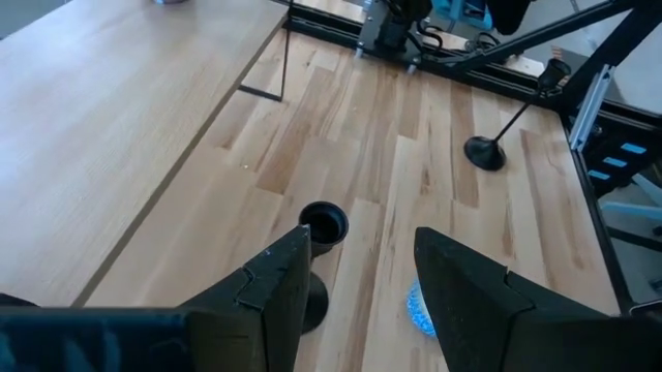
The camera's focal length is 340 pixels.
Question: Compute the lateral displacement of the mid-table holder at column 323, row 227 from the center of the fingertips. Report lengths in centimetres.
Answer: 1.7 cm to the left

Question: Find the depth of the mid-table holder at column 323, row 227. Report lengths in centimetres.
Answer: 22.5 cm

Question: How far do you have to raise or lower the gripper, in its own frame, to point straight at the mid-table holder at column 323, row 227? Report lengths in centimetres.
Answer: 4.6 cm down

